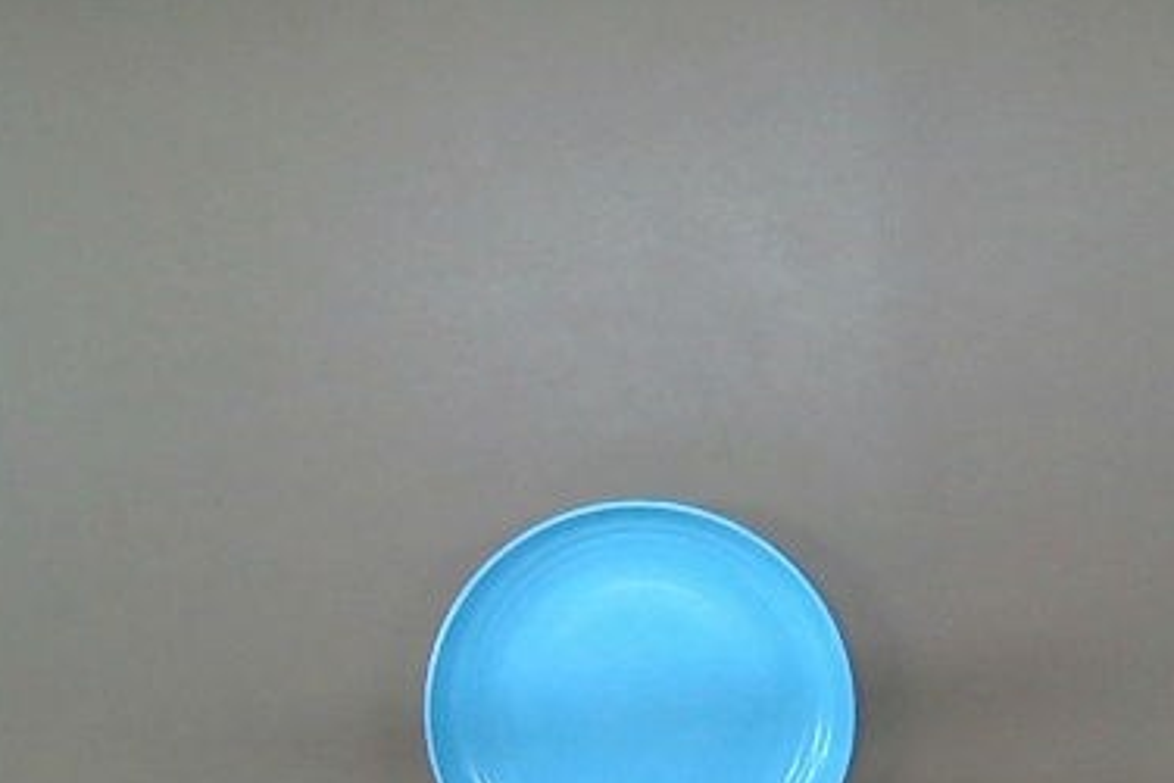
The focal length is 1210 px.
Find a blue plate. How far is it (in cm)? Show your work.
Location: (638, 672)
Edges: (426, 712), (853, 712)
Span in the image = 853 - 426 = 427 px
Real span: about 19.6 cm
Distance = focal length * real span / span in the image = 1210 * 19.6 / 427 = 55.5 cm
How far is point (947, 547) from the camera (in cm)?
57.1
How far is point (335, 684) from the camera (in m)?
0.581
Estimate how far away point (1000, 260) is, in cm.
55.8
